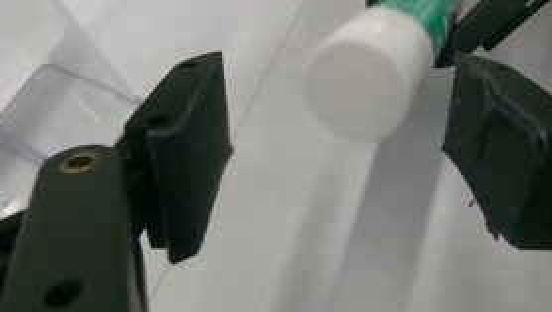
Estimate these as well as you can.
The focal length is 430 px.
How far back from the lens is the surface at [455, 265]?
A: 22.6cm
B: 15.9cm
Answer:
B
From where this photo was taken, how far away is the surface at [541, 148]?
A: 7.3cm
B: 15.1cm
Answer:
A
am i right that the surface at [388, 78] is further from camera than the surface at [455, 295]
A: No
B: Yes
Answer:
A
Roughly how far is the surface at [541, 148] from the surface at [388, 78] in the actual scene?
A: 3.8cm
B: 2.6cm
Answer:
A
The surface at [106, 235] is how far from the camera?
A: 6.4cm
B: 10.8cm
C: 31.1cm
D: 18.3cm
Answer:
A
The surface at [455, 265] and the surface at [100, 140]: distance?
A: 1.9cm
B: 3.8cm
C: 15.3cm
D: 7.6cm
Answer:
C
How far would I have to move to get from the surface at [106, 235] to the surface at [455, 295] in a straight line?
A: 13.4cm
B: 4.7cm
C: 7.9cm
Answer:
A
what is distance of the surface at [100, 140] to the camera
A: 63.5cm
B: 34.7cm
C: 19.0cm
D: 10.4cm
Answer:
C
